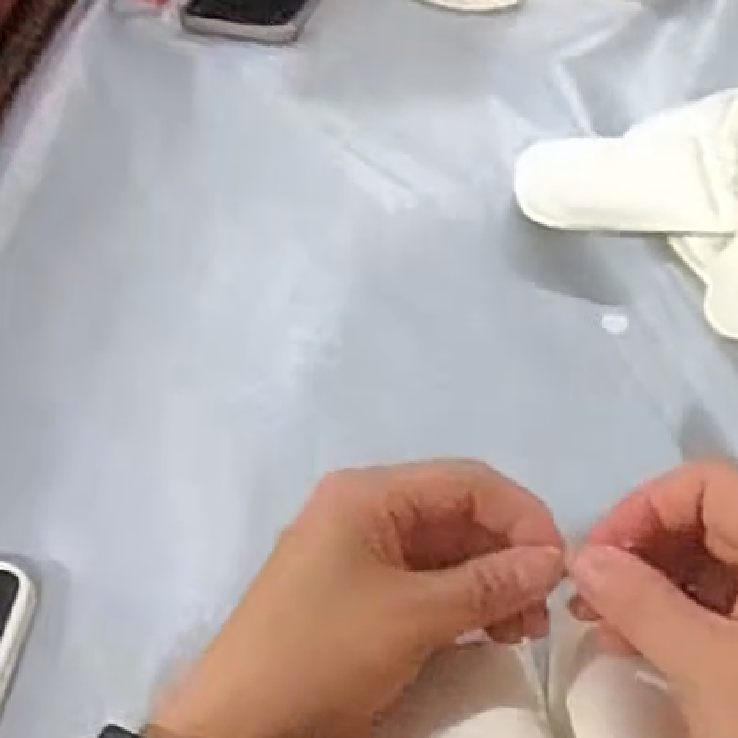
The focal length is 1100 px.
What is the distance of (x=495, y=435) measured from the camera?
1.612ft

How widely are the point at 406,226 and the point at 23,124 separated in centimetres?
22.6

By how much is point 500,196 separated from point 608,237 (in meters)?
0.065

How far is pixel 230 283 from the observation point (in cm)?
53.7

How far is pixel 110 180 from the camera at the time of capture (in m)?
0.587

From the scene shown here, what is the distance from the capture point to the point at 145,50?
27.11 inches

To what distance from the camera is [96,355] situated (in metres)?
0.493

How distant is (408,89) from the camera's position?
67.2 cm

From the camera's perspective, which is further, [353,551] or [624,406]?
[624,406]

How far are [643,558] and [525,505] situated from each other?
0.142 feet

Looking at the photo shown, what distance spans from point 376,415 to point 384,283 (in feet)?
0.258

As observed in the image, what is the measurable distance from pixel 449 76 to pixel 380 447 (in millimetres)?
288

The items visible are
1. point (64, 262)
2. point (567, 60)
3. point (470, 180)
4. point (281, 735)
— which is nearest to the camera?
point (281, 735)

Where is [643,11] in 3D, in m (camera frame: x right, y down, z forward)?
(0.174, -0.226, 0.709)

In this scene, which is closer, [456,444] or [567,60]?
[456,444]

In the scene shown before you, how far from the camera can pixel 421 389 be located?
1.664 feet

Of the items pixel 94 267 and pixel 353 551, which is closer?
pixel 353 551

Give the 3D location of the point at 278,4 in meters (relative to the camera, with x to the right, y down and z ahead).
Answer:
(-0.059, -0.235, 0.729)

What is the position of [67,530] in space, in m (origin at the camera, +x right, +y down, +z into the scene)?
(-0.124, 0.066, 0.449)

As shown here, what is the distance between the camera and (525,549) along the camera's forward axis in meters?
0.345

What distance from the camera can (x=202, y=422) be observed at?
488 mm

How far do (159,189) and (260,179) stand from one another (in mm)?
55

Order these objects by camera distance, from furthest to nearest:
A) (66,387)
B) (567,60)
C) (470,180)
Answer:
(567,60) > (470,180) > (66,387)
